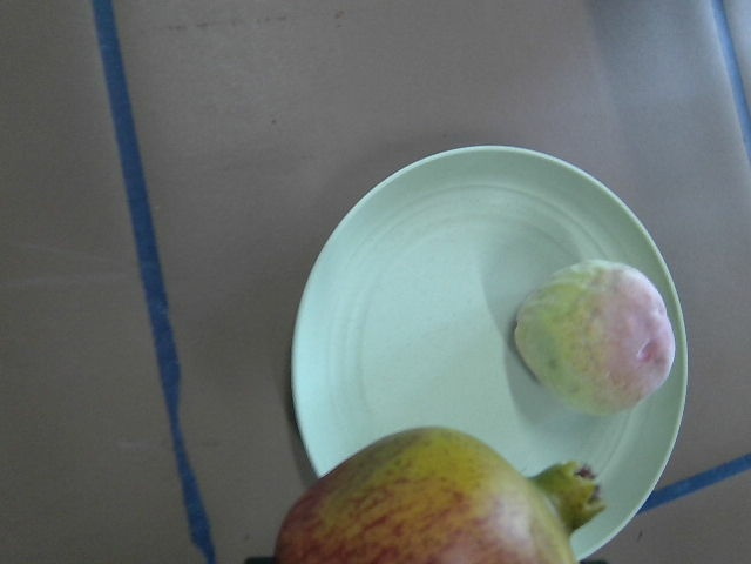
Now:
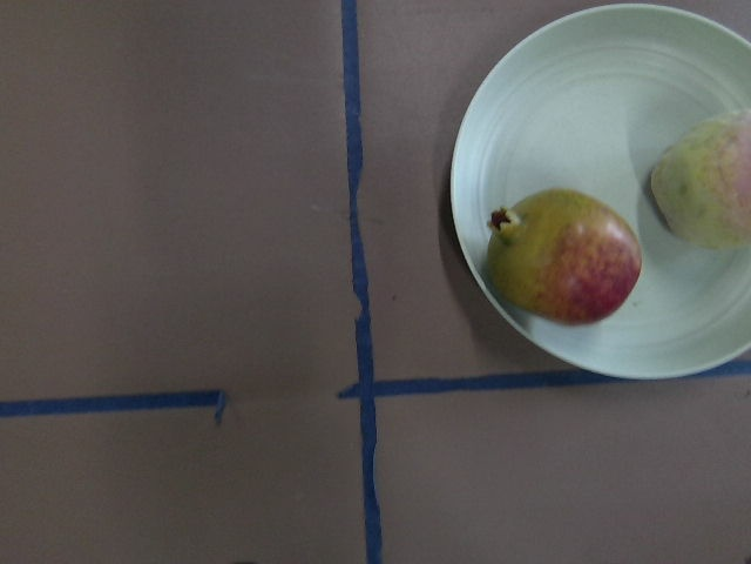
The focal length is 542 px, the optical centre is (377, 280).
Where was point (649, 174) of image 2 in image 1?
[512, 326]
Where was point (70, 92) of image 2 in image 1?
out of view
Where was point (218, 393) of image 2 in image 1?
out of view
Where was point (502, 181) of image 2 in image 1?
[356, 363]
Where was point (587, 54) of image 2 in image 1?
[427, 202]
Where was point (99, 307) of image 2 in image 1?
out of view
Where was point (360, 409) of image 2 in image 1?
out of view
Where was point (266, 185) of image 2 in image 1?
[51, 425]
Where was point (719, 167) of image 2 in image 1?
[588, 345]
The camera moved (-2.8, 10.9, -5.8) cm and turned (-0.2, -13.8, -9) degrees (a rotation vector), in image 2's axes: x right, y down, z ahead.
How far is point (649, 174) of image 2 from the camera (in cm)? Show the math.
Same point in image 1: (512, 326)
Lens distortion: small
With the camera's turn undone = (512, 326) rotated by (0.2, 13.8, 9) degrees = (652, 362)
Parallax in y = 362 − 174 = 188 px
Pixels from centre = 362 − 280 = 82 px
Depth = (focal length × move down − pixels from centre × move ahead) ÷ parallax = (542 × 10.9 − 82 × (-5.8)) ÷ 188 = (5907.8 − (-475.6)) ÷ 188 = 6383.4 ÷ 188 = 34.0 cm
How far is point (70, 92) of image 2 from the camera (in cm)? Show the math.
Same point in image 1: out of view, so can't triangulate
Estimated depth ≈ 34.8 cm
